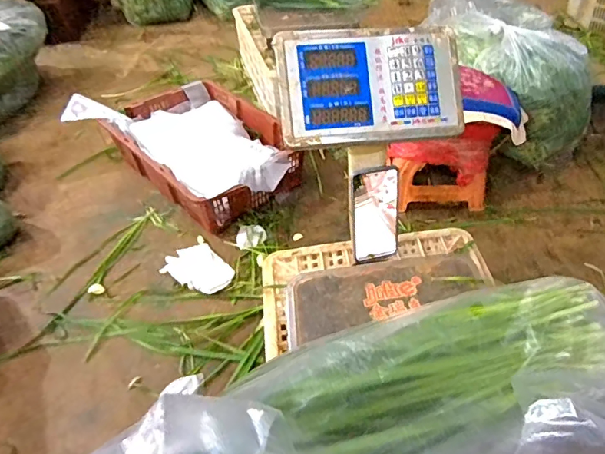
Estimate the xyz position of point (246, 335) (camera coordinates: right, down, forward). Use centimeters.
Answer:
(-10.0, 20.6, 92.4)

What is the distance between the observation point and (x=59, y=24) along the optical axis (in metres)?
1.940

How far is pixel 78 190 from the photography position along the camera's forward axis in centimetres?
127.5

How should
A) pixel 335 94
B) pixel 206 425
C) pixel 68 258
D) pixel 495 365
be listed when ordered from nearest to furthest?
pixel 206 425, pixel 495 365, pixel 335 94, pixel 68 258

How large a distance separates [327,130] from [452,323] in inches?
11.23

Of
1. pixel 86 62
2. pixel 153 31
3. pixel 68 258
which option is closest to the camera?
pixel 68 258

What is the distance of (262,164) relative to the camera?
1083mm

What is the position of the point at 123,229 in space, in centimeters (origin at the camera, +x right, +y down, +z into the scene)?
(-40.7, 0.4, 117.0)

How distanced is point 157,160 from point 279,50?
62.8 cm

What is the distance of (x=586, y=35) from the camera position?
4.613ft

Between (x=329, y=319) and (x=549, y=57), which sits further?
(x=549, y=57)

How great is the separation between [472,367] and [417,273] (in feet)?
0.829

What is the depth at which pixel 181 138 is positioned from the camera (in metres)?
1.203

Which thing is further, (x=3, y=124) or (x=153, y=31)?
(x=153, y=31)

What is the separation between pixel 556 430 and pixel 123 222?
1064 mm

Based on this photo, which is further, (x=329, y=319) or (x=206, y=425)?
(x=329, y=319)

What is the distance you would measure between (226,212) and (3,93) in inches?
33.35

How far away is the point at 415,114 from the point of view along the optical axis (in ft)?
1.940

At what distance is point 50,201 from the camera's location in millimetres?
1257

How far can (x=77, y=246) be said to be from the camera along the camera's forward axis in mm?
1141

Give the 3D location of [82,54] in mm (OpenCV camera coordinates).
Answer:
(-783, -628, 1837)

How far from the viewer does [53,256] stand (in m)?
1.122

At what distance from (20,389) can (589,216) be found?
1230 millimetres
